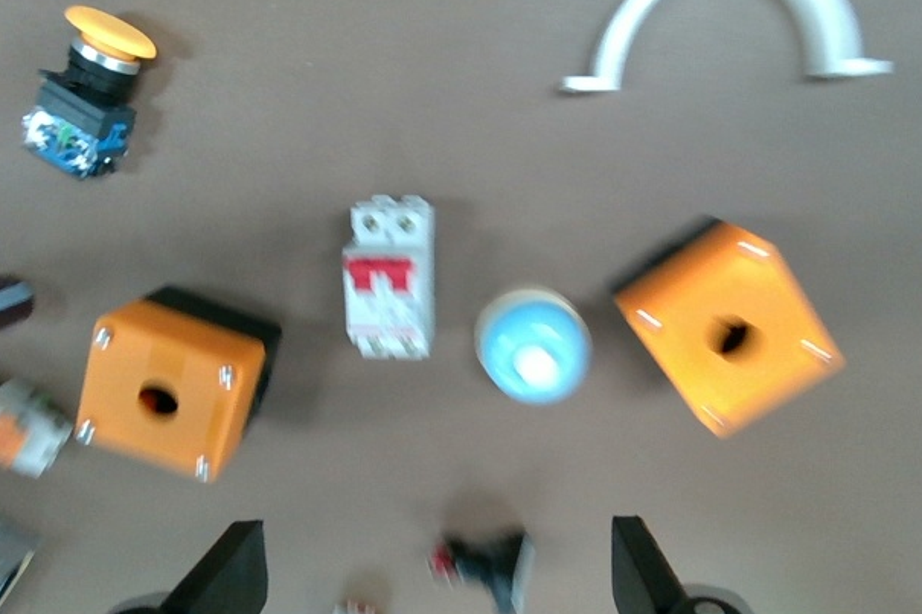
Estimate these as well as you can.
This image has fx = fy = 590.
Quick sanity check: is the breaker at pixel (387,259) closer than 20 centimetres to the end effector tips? yes
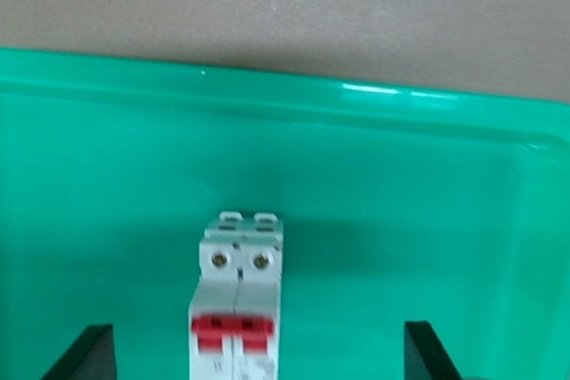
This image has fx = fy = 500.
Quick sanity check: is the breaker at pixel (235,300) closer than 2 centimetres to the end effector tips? no
